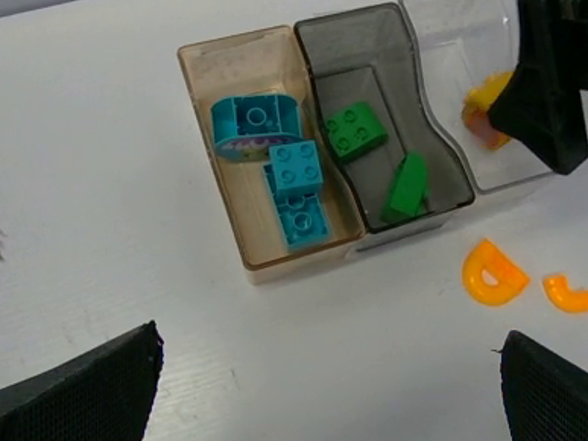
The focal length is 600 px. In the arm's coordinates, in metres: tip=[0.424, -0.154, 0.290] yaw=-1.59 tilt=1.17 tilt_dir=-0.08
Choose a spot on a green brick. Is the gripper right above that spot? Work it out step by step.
Green brick: pixel (354, 130)
Where the gripper would land: (283, 405)
Offset right in the image: about 0.043 m
Offset up in the image: about 0.200 m
Image right, in the arm's axes = (cos(yaw), sin(yaw)) = (cos(-1.59), sin(-1.59)) = (-0.019, -1.000)
Image up, in the arm's axes = (-sin(yaw), cos(yaw)) = (1.000, -0.019)
Move = offset right * image right + offset up * image up = 0.043 * (-0.019, -1.000) + 0.200 * (1.000, -0.019) = (0.199, -0.047) m
Target = tip + move = (0.424, -0.154) + (0.199, -0.047) = (0.623, -0.201) m
Distance to move = sqrt(0.199^2 + (-0.047)^2) = 0.204 m
Lined up (within 0.02 m)? 0.204 >= 0.02, so no
